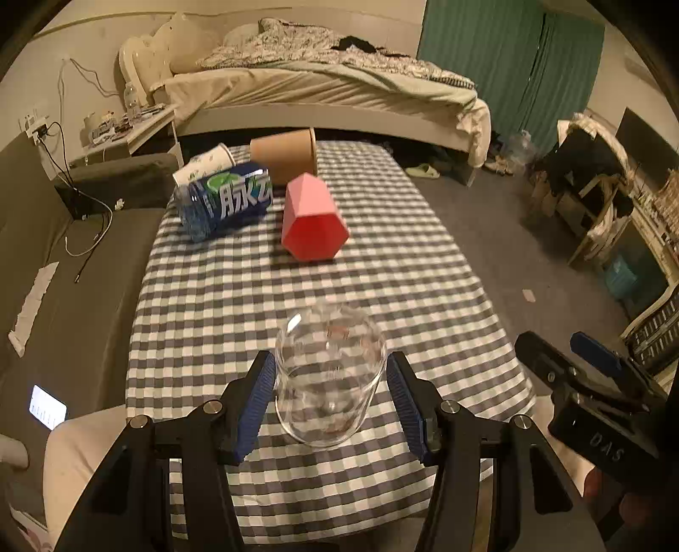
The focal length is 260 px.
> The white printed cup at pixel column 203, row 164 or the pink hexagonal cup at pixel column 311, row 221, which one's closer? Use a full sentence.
Of the pink hexagonal cup at pixel column 311, row 221 and the white printed cup at pixel column 203, row 164, the shallower in depth is the pink hexagonal cup.
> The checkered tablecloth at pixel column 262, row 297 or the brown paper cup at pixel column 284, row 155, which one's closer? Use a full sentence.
Of the brown paper cup at pixel column 284, row 155 and the checkered tablecloth at pixel column 262, row 297, the shallower in depth is the checkered tablecloth.
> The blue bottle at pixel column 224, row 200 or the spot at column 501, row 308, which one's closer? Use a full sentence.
Of the spot at column 501, row 308 and the blue bottle at pixel column 224, row 200, the shallower in depth is the blue bottle at pixel column 224, row 200.
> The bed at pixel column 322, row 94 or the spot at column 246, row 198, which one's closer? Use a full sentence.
Of the spot at column 246, row 198 and the bed at pixel column 322, row 94, the shallower in depth is the spot at column 246, row 198.
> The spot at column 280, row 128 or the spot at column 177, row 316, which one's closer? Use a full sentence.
Of the spot at column 177, row 316 and the spot at column 280, row 128, the shallower in depth is the spot at column 177, row 316.
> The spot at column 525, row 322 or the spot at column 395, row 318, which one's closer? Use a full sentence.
Of the spot at column 395, row 318 and the spot at column 525, row 322, the shallower in depth is the spot at column 395, row 318.
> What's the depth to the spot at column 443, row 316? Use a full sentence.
The depth at the spot at column 443, row 316 is 25.5 centimeters.
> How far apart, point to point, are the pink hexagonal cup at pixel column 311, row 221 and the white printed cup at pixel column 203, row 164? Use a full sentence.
The distance of the pink hexagonal cup at pixel column 311, row 221 from the white printed cup at pixel column 203, row 164 is about 18.3 centimeters.
